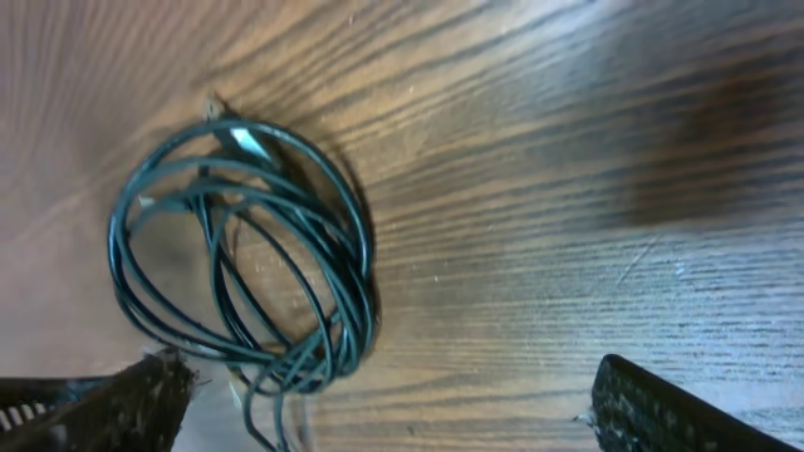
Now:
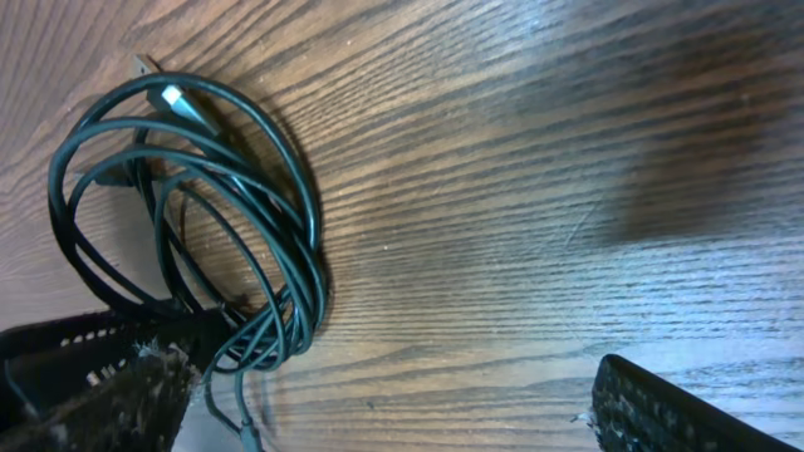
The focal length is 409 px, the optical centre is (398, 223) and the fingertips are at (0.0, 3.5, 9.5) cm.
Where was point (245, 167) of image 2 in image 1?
[302, 198]
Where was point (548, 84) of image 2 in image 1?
[604, 135]
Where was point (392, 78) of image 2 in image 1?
[451, 123]
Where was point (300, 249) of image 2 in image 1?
[353, 276]
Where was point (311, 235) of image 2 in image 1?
[364, 264]
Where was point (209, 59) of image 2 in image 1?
[275, 99]
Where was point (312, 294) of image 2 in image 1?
[361, 318]
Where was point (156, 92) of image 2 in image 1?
[222, 130]
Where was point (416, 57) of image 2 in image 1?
[476, 105]
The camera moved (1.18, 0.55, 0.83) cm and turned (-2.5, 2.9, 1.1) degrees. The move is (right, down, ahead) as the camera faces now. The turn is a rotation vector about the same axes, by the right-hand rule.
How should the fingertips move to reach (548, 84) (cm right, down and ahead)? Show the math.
Same point in image 1: (604, 135)
Lens distortion: small
Corrected for the turn = (604, 135) rotated by (2.5, -2.9, -1.1) degrees = (579, 115)
Shift in x = 579 − 548 = 31 px
Pixels from centre = 579 − 398 = 181 px
Depth = (focal length × move right − pixels from centre × move ahead) ÷ shift = (409 × 1.18 − 181 × 0.83) ÷ 31 = (482.62 − 150.23) ÷ 31 = 332.39 ÷ 31 = 10.7 cm
Right of the camera = (x − centre x) × depth ÷ focal length = (548 − 398) × 10.7 ÷ 409 = 3.9 cm
Down from the camera = (y − centre y) × depth ÷ focal length = (84 − 223) × 10.7 ÷ 409 = -3.6 cm
From the fingertips = (right, down, depth) − fingertips = (3.9, -3.6, 10.7) − (0.0, 3.5, 9.5) = (3.9, -7.1, 1.2) cm
Would closing now pinch that exact spot? no
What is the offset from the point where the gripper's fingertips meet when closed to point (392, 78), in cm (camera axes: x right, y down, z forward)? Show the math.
Same point in image 1: (451, 123)
Lens distortion: small
Corrected for the turn = (451, 123) rotated by (2.5, -2.9, -1.1) degrees = (428, 104)
Shift in x = 428 − 392 = 36 px
Pixels from centre = 428 − 398 = 30 px
Depth = (focal length × move right − pixels from centre × move ahead) ÷ shift = (409 × 1.18 − 30 × 0.83) ÷ 36 = (482.62 − 24.9) ÷ 36 = 457.72 ÷ 36 = 12.7 cm
Right of the camera = (x − centre x) × depth ÷ focal length = (392 − 398) × 12.7 ÷ 409 = -0.2 cm
Down from the camera = (y − centre y) × depth ÷ focal length = (78 − 223) × 12.7 ÷ 409 = -4.5 cm
From the fingertips = (right, down, depth) − fingertips = (-0.2, -4.5, 12.7) − (0.0, 3.5, 9.5) = (-0.2, -8.0, 3.2) cm
Would closing now pinch that exact spot? no
